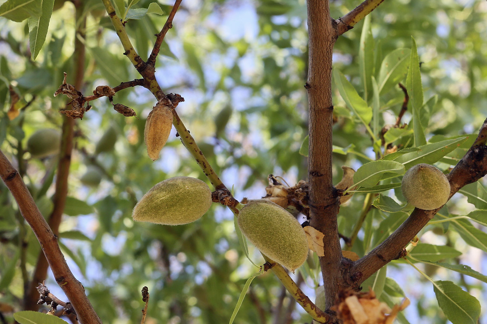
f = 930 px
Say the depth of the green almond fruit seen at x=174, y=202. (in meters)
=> 0.451 m from the camera.
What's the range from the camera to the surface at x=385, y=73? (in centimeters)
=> The camera is 62.3 cm from the surface at x=385, y=73.
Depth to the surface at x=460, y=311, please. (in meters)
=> 0.515 m or so.
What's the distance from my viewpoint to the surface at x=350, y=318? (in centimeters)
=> It's about 36.5 cm away.
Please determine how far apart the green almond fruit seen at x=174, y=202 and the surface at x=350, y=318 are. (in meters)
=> Looks like 0.126 m.
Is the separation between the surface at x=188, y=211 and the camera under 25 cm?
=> Nope.
